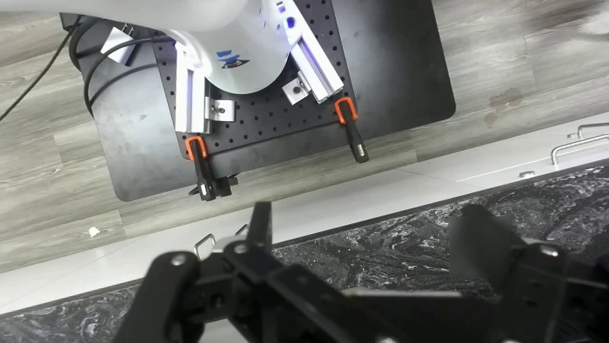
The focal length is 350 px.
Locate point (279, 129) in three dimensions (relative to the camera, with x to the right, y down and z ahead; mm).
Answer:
(-42, -71, 576)

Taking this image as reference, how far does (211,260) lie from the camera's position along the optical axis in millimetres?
118

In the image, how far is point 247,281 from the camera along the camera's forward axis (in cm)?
10.3

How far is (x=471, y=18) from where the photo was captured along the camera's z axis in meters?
1.315

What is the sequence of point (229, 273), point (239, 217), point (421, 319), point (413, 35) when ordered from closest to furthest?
point (421, 319) → point (229, 273) → point (413, 35) → point (239, 217)

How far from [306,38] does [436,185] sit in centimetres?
34.7

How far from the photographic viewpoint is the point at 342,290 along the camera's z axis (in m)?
0.521

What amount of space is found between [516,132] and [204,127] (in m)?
1.254

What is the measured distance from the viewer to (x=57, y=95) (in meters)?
1.433

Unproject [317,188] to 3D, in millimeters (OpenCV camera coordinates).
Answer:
(50, 63, 1380)

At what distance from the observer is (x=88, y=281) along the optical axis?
641 mm

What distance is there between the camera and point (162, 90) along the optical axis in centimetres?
59.0

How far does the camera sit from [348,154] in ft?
4.484

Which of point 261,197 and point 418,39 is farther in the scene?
point 261,197

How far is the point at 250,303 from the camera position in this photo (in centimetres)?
11.4

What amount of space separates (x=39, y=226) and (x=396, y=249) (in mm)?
1594

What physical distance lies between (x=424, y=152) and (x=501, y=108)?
13.12 inches

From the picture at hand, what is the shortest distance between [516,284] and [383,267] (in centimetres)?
44.7

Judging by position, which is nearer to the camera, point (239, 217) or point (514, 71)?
point (239, 217)

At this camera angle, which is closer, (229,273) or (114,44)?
(229,273)

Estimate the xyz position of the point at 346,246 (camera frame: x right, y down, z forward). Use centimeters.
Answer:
(6.3, 10.8, 51.9)

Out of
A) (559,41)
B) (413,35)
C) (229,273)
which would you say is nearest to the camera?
(229,273)

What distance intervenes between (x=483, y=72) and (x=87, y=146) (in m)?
1.605
